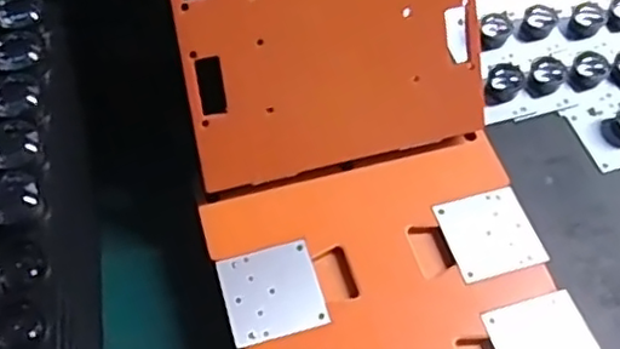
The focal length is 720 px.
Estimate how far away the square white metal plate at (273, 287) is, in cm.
35.6
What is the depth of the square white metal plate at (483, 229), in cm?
38.3
